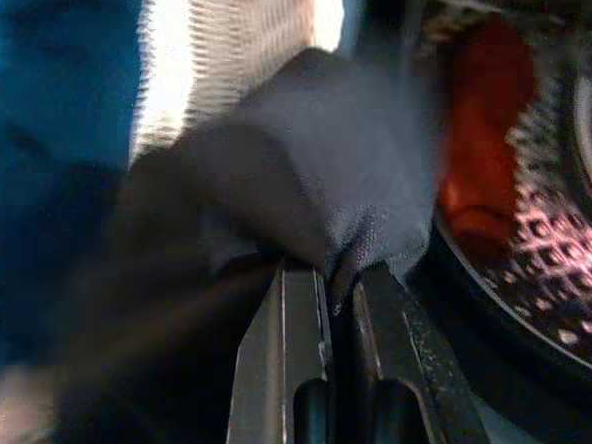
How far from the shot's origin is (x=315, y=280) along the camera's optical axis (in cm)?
8.7

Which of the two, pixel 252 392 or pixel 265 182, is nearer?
pixel 252 392

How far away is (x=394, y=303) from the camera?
0.079 metres

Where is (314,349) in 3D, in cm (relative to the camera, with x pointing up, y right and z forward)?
(-2.3, 0.3, 6.9)

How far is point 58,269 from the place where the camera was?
0.145 meters

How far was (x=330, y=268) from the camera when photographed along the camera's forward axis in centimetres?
8.9

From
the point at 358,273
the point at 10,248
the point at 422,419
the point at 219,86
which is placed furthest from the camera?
the point at 219,86

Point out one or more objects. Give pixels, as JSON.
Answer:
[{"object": "black cloth", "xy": [304, 152]}, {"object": "red cloth", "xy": [483, 171]}]

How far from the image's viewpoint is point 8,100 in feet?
0.556

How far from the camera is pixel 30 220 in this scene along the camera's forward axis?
14.4cm

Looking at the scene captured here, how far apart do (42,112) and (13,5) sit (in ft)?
0.148

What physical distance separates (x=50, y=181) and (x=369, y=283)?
0.129 metres

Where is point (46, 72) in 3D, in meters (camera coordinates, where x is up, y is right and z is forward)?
(0.068, -0.113, 0.174)

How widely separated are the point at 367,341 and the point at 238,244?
0.162ft

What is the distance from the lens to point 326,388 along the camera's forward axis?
64 millimetres

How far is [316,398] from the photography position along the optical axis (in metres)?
0.064

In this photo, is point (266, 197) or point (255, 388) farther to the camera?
point (266, 197)

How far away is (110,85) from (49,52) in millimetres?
28
